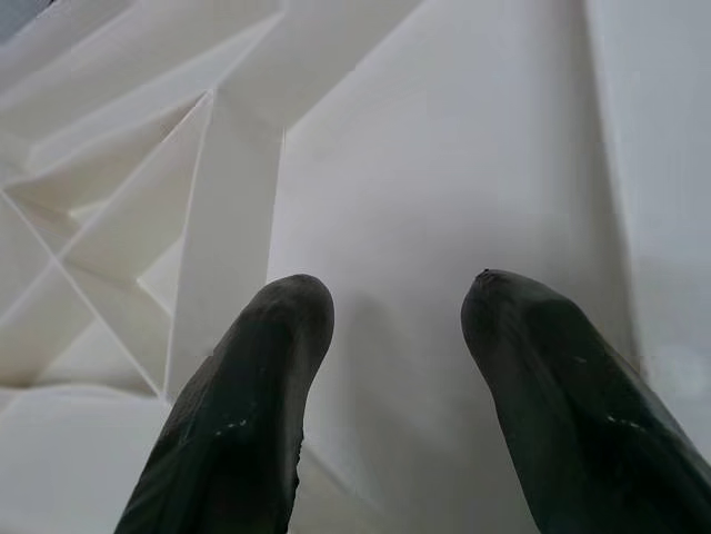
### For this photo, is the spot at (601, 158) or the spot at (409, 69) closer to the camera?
Comparing the spot at (601, 158) with the spot at (409, 69), the nearer to the camera is the spot at (601, 158).

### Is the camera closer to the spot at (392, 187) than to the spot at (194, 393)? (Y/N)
N.

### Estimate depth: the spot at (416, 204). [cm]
The depth at the spot at (416, 204) is 14.0 cm.

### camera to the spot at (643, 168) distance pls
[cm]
The spot at (643, 168) appears at a camera distance of 9.9 cm.

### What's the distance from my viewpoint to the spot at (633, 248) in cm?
In camera coordinates, the spot at (633, 248) has a depth of 9.3 cm.

